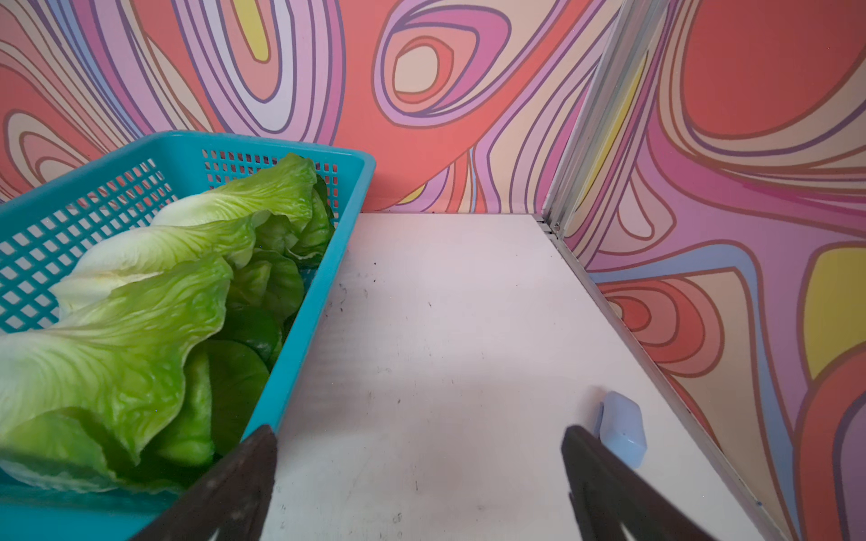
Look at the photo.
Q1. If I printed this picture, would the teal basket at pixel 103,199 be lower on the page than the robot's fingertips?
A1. no

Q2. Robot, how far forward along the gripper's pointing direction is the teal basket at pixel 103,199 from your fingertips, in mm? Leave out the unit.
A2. 222

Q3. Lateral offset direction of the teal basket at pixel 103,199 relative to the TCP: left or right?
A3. left

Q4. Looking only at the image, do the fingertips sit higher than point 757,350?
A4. no

